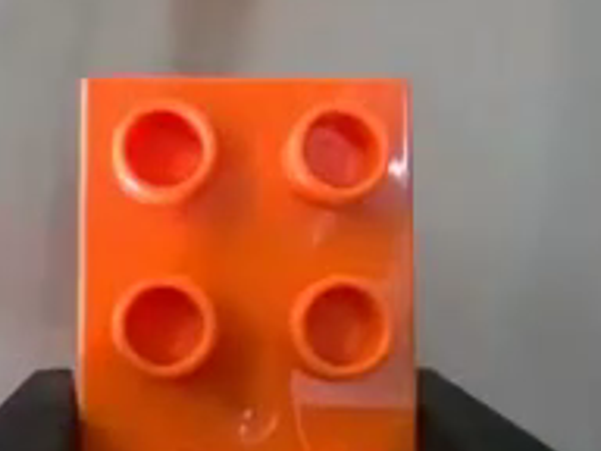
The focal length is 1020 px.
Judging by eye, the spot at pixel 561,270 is 14.6 centimetres from the camera.
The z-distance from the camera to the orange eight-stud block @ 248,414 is 9.2 centimetres.
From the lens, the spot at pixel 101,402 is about 9.1 centimetres away.
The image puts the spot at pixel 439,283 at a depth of 14.1 centimetres.
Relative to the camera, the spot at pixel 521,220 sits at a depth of 14.5 centimetres.
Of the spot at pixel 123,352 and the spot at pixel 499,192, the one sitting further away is the spot at pixel 499,192.
